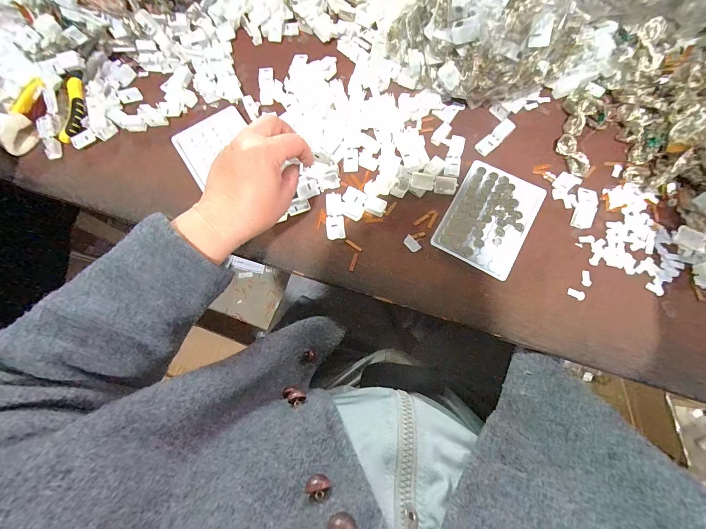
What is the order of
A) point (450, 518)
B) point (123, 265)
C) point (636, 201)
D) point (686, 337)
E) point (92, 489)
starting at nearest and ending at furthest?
1. point (92, 489)
2. point (450, 518)
3. point (123, 265)
4. point (686, 337)
5. point (636, 201)

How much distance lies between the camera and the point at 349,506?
0.167m

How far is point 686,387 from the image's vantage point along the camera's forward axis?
32.8cm

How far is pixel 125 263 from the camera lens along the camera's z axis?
0.812ft

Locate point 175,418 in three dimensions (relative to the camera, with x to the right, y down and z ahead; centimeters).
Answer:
(-11.7, 10.2, 21.1)

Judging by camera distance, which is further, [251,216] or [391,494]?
[251,216]

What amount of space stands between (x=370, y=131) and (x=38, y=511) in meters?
0.432

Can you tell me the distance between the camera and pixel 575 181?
1.298ft

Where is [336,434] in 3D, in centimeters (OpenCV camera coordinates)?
(-1.1, 11.5, 21.5)

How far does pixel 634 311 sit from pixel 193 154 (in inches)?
22.35

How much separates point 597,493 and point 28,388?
37.3 centimetres

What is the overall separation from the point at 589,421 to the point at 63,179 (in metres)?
0.652

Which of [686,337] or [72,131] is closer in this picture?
[686,337]

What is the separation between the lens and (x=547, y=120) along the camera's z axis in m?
0.422

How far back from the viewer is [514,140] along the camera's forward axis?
0.417 meters

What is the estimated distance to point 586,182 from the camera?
0.397 m

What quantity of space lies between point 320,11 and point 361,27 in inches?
2.63

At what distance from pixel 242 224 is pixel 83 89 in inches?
15.65

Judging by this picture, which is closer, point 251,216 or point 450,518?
point 450,518

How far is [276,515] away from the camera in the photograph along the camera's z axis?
0.558ft

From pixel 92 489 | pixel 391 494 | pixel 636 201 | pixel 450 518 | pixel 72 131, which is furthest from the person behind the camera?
pixel 72 131

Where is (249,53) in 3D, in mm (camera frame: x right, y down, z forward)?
(-159, -323, 486)

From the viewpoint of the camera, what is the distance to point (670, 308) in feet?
1.159
